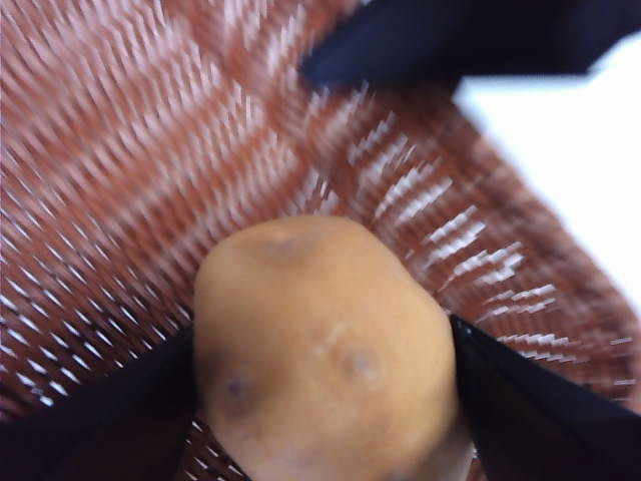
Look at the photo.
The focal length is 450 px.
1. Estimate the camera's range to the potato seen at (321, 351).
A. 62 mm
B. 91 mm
B.
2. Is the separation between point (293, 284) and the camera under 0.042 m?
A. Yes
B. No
B.
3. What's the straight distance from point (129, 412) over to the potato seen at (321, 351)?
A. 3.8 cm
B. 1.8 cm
A.
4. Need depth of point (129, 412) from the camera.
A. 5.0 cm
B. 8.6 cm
B.
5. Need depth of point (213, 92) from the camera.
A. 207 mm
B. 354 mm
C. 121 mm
A.
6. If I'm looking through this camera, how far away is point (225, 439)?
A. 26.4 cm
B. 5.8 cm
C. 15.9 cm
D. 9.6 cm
D.
